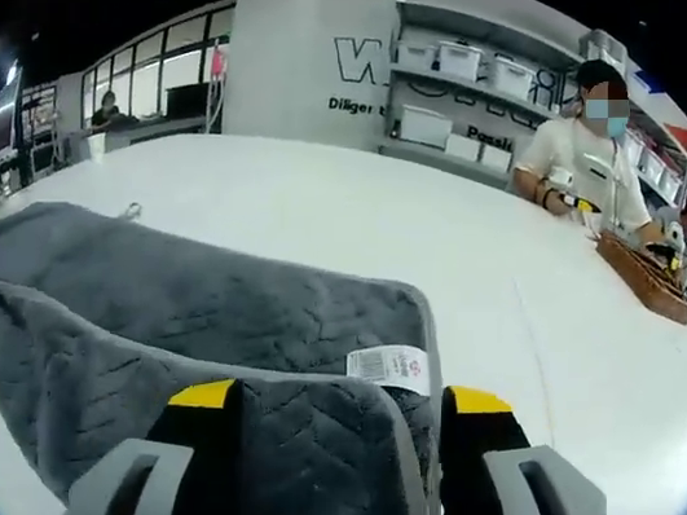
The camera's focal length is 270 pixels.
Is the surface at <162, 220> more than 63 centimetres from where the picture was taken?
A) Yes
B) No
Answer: B)
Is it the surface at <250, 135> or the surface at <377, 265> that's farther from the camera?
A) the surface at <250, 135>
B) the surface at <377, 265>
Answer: A)
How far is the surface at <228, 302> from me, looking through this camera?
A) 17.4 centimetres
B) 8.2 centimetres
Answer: A)
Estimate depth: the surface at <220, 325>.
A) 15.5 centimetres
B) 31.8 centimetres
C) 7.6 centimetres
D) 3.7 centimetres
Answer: A)
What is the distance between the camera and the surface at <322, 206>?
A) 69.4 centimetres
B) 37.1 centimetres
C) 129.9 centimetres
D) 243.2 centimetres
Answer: B)
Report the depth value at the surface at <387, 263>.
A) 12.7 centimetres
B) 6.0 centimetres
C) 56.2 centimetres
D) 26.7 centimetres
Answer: D)
